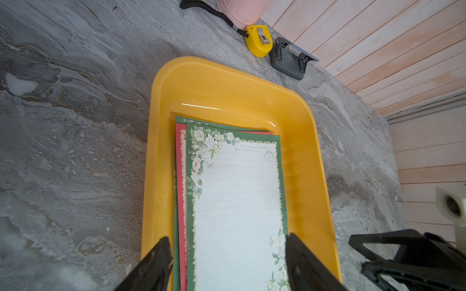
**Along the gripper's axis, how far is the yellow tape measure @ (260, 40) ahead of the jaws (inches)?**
12.0

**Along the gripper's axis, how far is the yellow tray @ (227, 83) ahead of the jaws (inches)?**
6.4

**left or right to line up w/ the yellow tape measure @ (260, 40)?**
right

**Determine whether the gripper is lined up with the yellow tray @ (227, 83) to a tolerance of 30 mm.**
No

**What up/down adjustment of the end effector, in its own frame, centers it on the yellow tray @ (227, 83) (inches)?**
2.5 up

